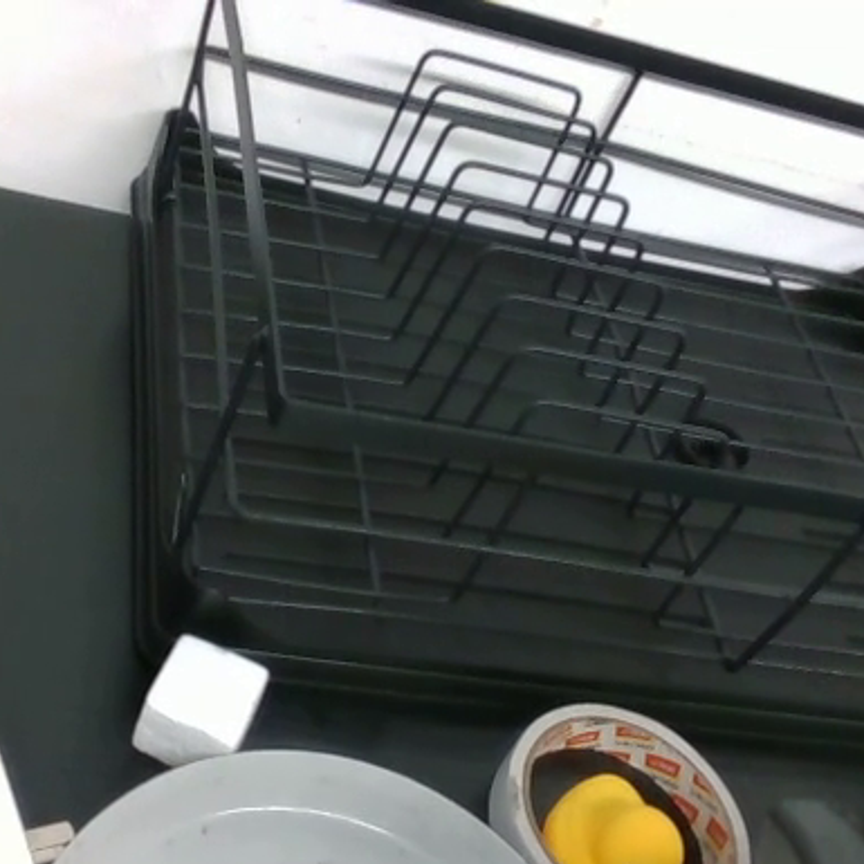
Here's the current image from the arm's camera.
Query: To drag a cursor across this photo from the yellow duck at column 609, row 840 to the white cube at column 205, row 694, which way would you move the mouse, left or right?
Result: left
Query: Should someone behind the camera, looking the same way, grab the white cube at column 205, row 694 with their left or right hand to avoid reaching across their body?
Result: left
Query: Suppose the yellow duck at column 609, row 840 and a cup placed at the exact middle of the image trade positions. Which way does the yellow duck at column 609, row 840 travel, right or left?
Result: left
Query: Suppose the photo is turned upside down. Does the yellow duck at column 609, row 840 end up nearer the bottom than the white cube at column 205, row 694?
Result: no
